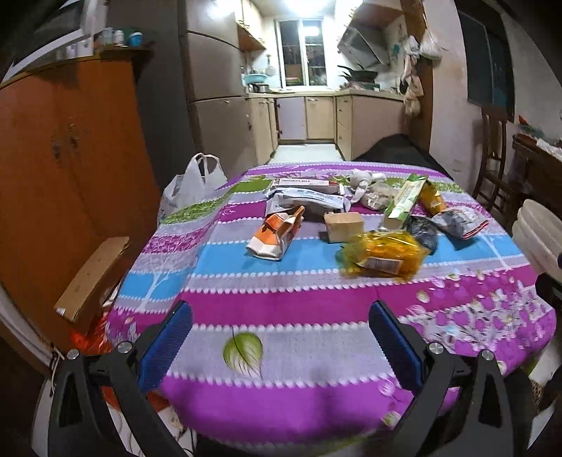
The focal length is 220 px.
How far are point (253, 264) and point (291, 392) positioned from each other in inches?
6.35

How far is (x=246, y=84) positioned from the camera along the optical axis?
2.525 meters

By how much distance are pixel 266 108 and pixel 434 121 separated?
166.8cm

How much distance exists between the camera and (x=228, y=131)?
1020 millimetres

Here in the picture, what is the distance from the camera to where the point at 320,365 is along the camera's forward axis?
0.521 ft

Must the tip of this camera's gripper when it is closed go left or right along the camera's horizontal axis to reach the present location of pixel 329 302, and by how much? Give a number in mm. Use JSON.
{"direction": "right", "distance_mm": 50}

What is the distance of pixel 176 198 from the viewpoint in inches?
27.19

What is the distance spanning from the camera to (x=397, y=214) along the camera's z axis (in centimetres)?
28.4

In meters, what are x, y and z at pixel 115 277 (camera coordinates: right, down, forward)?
(-0.457, 0.106, 0.459)

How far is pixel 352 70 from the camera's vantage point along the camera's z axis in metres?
1.646

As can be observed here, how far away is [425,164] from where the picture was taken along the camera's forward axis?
116.7 centimetres

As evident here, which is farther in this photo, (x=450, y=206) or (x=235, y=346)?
(x=450, y=206)

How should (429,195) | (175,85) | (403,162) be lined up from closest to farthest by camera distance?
(429,195) → (175,85) → (403,162)

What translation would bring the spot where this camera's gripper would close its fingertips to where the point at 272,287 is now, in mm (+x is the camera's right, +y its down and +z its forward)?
(-9, 18, 105)

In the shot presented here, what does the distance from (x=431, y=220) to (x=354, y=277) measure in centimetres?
17.2

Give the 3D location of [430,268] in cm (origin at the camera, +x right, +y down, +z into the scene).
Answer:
(19.3, 3.7, 22.8)

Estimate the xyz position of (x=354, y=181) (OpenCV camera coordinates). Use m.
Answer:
(0.140, -0.109, 0.383)

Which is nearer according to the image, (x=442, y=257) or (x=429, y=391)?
(x=429, y=391)

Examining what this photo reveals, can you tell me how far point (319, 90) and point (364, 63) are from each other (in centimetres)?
106.5

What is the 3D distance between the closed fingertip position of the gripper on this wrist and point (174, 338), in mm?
68

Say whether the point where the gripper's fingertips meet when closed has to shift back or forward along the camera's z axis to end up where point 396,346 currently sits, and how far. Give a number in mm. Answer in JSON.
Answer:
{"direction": "back", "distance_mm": 56}

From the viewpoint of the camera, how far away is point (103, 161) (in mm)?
546

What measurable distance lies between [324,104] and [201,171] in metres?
2.652

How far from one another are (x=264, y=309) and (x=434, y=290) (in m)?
0.198

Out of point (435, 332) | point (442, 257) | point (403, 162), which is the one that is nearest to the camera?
point (435, 332)

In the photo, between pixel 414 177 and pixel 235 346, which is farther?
pixel 414 177

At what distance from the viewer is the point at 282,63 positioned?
2.681 metres
